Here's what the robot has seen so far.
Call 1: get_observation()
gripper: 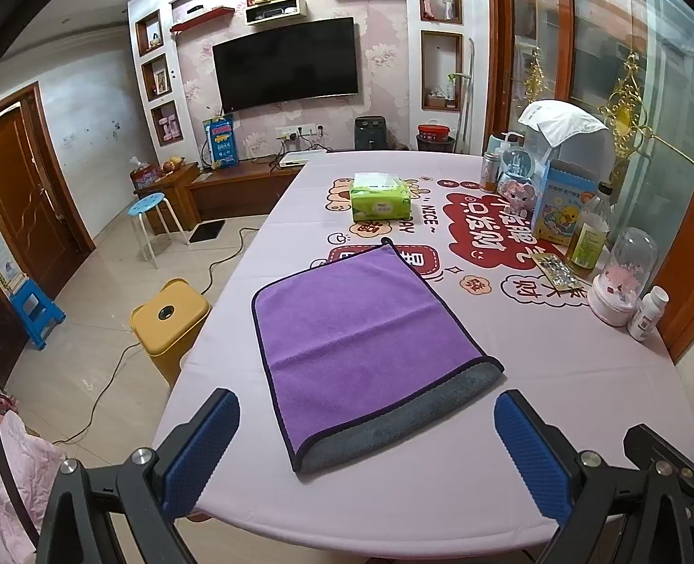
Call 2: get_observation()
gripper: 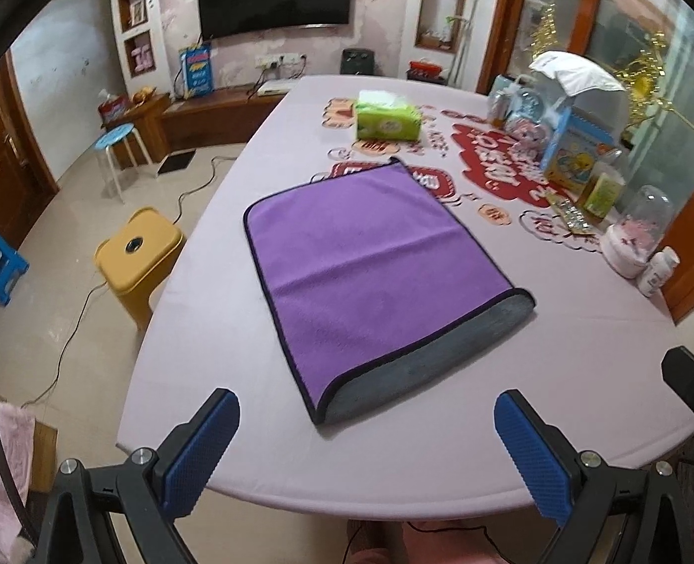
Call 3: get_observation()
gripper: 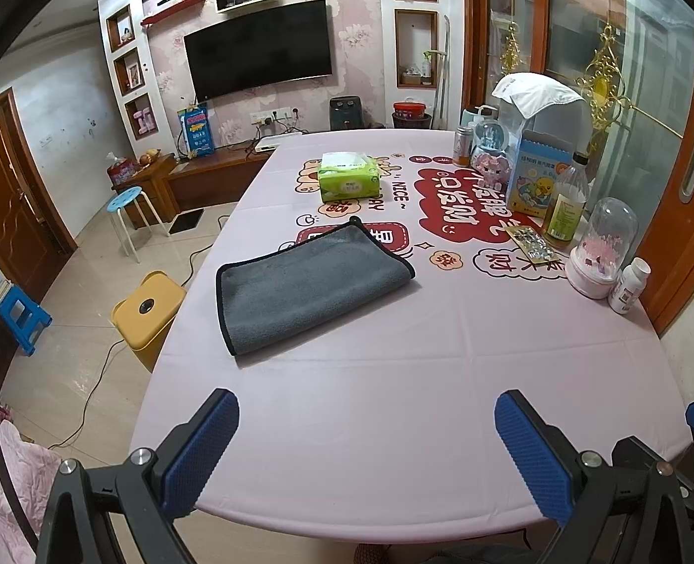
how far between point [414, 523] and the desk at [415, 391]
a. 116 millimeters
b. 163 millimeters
b. 163 millimeters
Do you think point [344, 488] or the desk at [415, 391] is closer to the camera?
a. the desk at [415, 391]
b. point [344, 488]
b. point [344, 488]
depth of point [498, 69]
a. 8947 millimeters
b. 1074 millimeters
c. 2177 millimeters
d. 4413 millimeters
b. 1074 millimeters
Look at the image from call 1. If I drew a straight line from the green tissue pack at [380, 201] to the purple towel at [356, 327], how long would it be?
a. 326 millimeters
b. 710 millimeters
a. 326 millimeters
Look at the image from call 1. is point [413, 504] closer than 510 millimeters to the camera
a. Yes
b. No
a. Yes
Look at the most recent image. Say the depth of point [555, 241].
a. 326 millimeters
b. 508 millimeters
b. 508 millimeters
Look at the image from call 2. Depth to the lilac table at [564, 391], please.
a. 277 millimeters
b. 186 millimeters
a. 277 millimeters
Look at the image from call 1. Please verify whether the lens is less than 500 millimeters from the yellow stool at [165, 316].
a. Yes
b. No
b. No
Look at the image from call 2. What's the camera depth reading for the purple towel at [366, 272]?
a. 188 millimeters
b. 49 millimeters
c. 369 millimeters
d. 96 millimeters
c. 369 millimeters
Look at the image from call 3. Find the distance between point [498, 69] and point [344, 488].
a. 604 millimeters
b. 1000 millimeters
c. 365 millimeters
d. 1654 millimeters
d. 1654 millimeters
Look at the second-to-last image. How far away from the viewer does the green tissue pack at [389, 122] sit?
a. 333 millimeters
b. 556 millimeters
b. 556 millimeters
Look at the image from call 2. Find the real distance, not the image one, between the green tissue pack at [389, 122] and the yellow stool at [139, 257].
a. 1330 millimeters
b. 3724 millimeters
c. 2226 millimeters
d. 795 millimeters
d. 795 millimeters
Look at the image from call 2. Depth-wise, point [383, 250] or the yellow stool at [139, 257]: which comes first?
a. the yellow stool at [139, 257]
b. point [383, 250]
b. point [383, 250]
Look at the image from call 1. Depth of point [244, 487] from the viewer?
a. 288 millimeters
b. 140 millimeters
a. 288 millimeters
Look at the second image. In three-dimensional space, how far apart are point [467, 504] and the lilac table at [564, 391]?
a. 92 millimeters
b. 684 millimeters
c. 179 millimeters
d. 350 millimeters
c. 179 millimeters
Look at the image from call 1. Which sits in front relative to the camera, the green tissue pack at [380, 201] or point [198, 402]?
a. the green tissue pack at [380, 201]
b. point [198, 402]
b. point [198, 402]
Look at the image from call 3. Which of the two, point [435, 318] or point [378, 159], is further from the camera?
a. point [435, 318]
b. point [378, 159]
b. point [378, 159]
